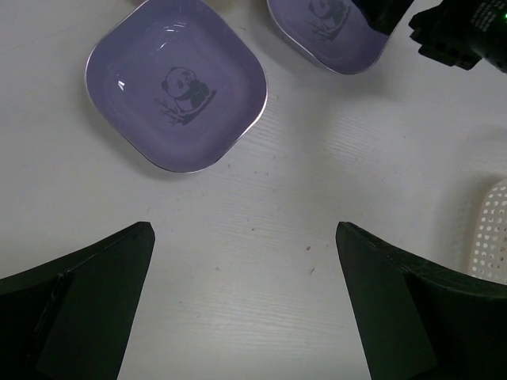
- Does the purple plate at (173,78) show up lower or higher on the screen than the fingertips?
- higher
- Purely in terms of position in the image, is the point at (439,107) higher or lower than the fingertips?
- higher
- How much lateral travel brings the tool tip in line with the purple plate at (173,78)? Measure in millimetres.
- left by 76 millimeters
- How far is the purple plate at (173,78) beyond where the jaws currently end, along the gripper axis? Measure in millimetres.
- roughly 201 millimeters
